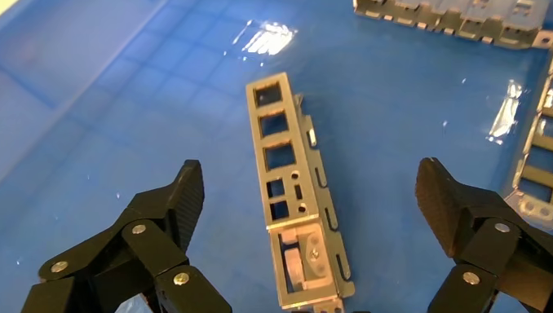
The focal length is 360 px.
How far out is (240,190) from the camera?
208mm

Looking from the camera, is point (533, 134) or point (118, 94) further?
point (118, 94)

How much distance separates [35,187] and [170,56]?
130mm

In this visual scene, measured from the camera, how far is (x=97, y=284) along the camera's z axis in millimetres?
99

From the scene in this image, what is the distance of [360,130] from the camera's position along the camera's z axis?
0.208m

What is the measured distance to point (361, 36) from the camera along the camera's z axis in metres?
0.242

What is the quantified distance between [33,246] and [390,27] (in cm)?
26.9

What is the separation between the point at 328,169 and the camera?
0.661 ft

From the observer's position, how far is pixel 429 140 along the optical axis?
19.6 cm

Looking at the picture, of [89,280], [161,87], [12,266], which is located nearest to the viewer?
[89,280]

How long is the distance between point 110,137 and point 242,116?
9.5 cm

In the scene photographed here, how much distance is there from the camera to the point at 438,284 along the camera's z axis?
6.38 inches

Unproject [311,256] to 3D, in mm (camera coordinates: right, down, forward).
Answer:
(15, 43, 154)

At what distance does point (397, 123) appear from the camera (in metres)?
0.205

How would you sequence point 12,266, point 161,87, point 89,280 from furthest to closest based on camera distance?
point 161,87 > point 12,266 > point 89,280

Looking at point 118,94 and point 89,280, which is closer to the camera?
point 89,280

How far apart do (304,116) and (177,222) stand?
4.26 inches

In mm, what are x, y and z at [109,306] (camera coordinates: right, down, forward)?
(-48, 44, 105)

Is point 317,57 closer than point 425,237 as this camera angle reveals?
No

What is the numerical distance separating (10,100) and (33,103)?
0.045ft

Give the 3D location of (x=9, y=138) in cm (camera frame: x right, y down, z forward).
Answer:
(-18.3, -1.2, 24.8)

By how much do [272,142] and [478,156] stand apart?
0.110m

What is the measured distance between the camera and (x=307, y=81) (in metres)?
0.234
